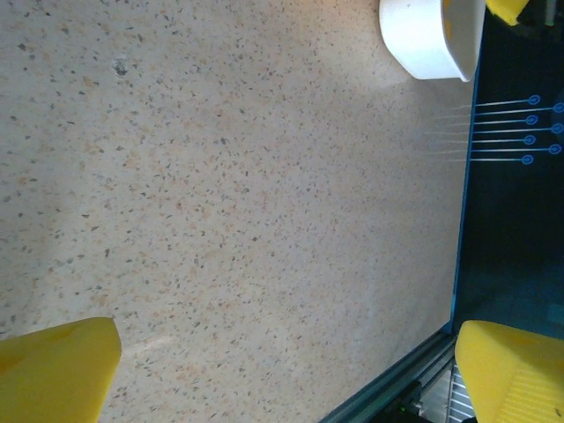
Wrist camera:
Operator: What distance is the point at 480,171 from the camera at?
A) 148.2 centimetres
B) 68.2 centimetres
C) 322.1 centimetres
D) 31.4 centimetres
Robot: B
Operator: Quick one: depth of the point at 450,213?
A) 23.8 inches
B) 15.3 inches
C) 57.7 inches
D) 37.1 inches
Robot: A
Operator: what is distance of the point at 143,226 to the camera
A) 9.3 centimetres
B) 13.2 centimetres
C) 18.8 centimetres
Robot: C
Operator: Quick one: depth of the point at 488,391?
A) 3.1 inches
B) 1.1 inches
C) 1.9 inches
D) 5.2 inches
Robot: A
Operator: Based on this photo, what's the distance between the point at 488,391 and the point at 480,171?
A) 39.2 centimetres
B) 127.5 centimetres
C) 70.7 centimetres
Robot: C
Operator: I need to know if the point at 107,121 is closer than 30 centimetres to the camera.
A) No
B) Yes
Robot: B
